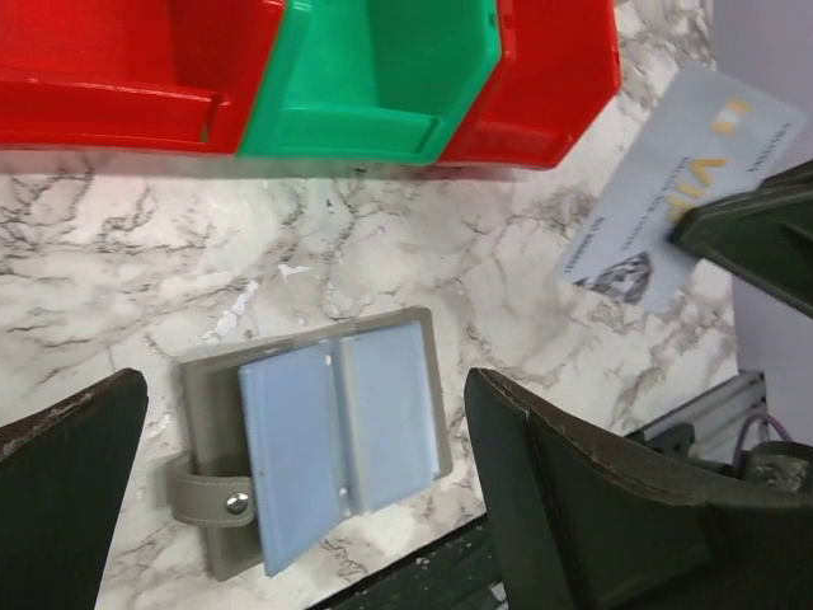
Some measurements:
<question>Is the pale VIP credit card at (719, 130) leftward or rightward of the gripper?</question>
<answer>right</answer>
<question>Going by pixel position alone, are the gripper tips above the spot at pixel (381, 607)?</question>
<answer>yes</answer>
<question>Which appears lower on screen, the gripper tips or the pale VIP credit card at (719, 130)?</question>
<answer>the gripper tips</answer>
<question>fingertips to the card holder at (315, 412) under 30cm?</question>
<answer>yes</answer>
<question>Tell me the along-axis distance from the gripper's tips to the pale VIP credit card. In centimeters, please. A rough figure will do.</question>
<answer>9cm</answer>
